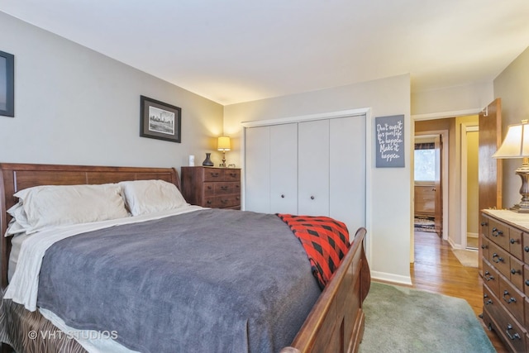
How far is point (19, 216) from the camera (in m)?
1.71
